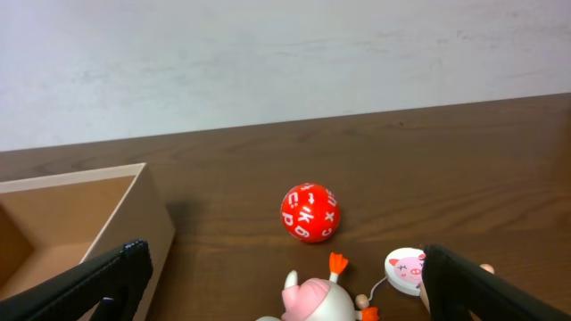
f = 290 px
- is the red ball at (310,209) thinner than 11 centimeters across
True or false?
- true
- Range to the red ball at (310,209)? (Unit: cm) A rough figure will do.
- Estimated at 28 centimeters.
